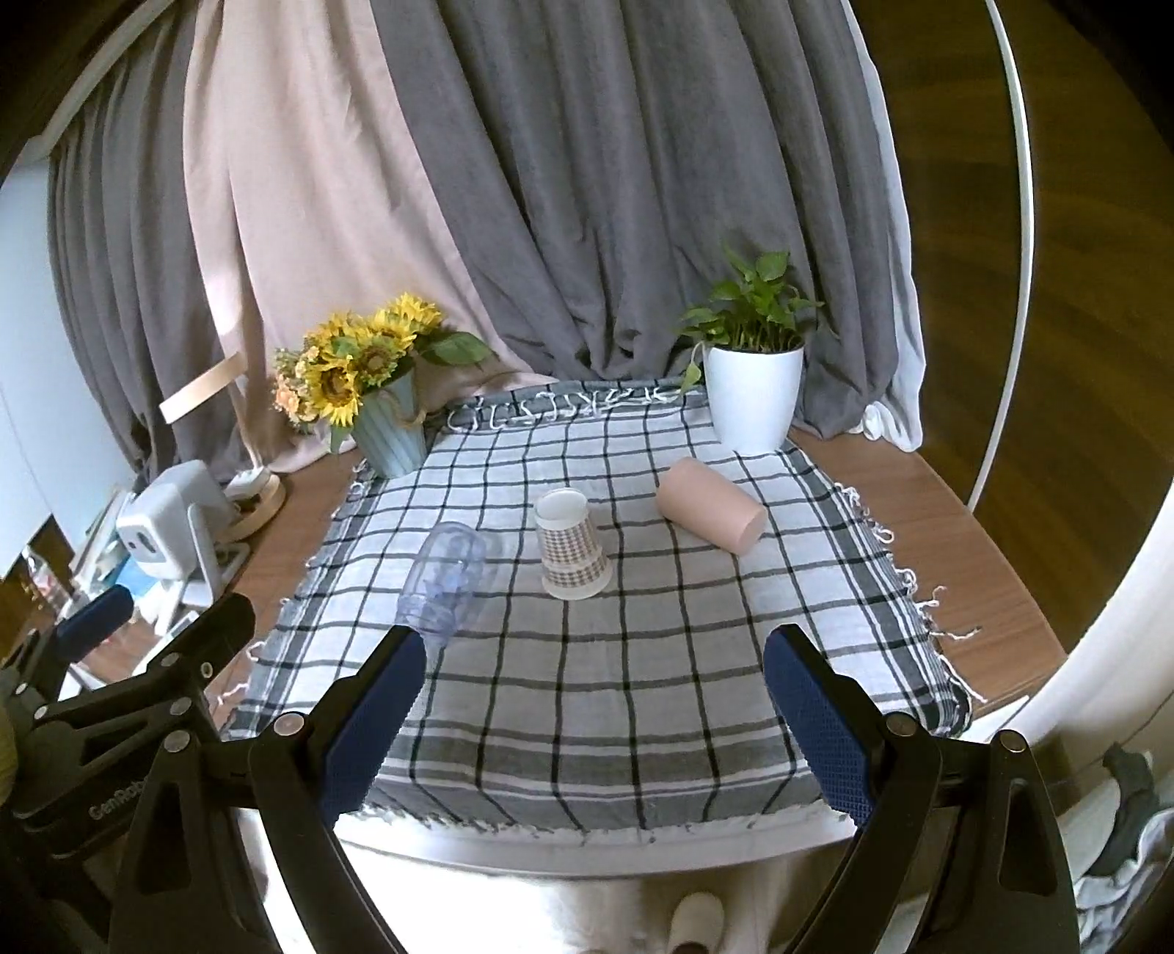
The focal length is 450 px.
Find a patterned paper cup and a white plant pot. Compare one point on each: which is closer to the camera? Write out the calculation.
Patterned paper cup: pixel (577, 568), depth ≈ 42.0 cm
White plant pot: pixel (752, 389), depth ≈ 53.3 cm
Comparison: 42.0 < 53.3
Answer: patterned paper cup
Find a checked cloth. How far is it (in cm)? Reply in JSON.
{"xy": [625, 707], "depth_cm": 33.7}
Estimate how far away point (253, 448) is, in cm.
72.1
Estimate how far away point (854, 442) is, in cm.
59.9
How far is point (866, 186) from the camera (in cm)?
39.1
